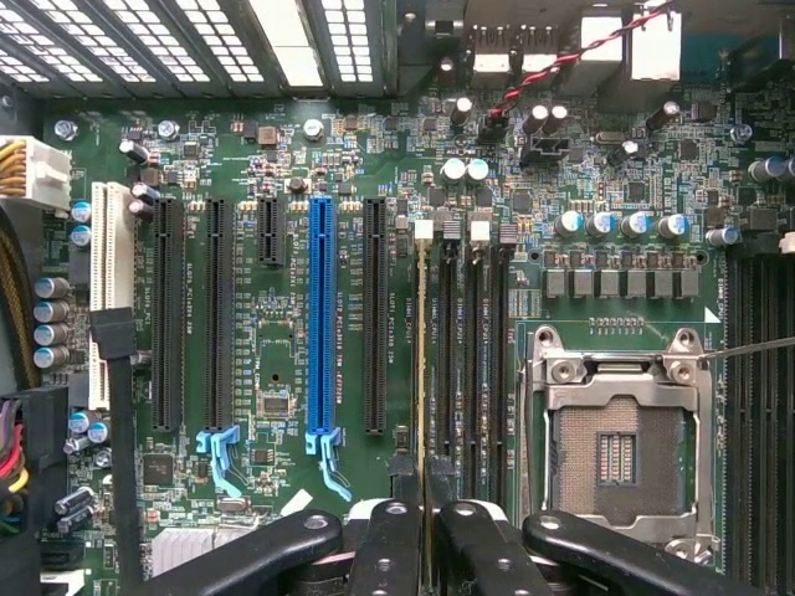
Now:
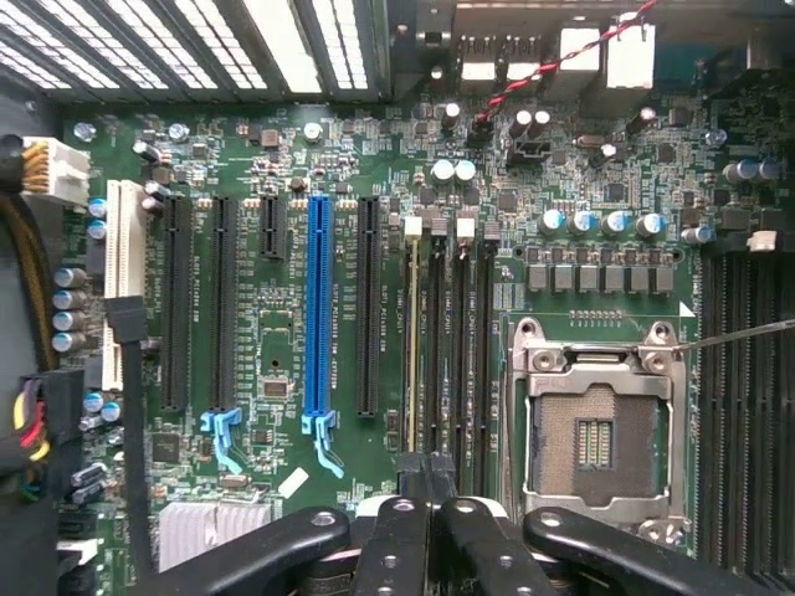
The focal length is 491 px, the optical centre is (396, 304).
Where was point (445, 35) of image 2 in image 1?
[457, 24]
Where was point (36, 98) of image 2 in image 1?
[12, 93]
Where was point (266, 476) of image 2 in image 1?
[267, 498]
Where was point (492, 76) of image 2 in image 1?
[506, 68]
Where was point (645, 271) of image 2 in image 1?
[669, 275]
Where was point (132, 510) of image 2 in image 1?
[122, 539]
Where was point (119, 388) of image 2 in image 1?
[107, 407]
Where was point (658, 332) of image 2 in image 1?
[683, 339]
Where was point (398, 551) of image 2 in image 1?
on the gripper
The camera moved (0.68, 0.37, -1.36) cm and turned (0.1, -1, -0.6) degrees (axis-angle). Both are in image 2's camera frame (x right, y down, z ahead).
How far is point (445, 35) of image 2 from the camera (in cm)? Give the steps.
Match in image 1: (457, 24)
Lens distortion: small
With the camera's turn undone = (457, 24) rotated by (-0.1, 1, 0.6) degrees = (469, 25)
Shift in x = 469 - 445 = 24 px
Pixels from centre = 469 - 396 = 73 px
Depth = (focal length * move right - pixels from centre * move ahead) / shift = (491 * 0.68 - 73 * (-1.36)) / 24 = (333.88 - (-99.28)) / 24 = 433.16 / 24 = 18.0 cm
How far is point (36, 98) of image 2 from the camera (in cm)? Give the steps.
Match in image 1: (12, 93)
Lens distortion: small
With the camera's turn undone = (12, 93) rotated by (-0.1, 1, 0.6) degrees = (28, 93)
Shift in x = 28 - 36 = -8 px, too small to triangulate
Estimated depth: about 20.4 cm
